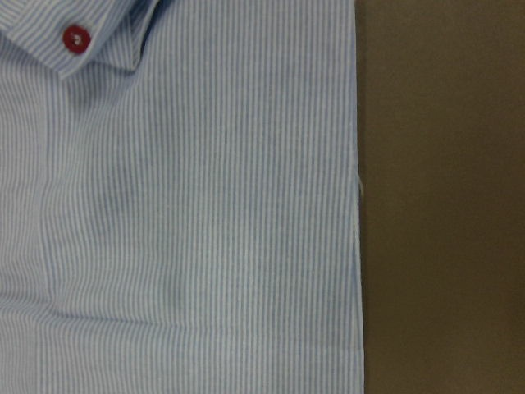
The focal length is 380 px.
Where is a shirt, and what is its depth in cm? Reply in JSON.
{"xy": [179, 178], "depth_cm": 18.2}
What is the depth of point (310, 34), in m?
0.17
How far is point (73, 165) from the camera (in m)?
0.19
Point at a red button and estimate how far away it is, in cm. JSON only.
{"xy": [75, 37], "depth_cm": 17.8}
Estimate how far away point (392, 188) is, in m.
0.17
